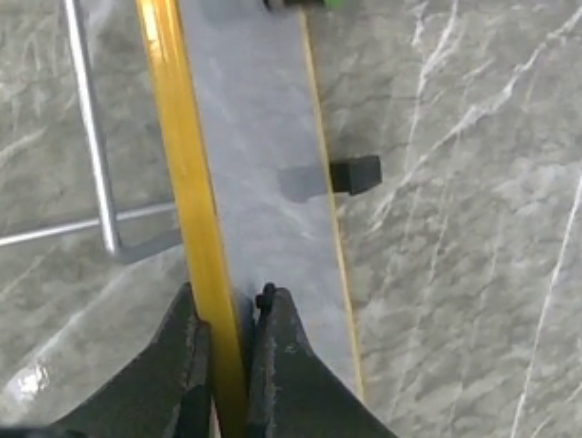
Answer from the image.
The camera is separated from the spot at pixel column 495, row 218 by 38.2cm.
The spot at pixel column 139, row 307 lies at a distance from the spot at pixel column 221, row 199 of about 21.2cm.
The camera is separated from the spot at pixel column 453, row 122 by 36.7cm.
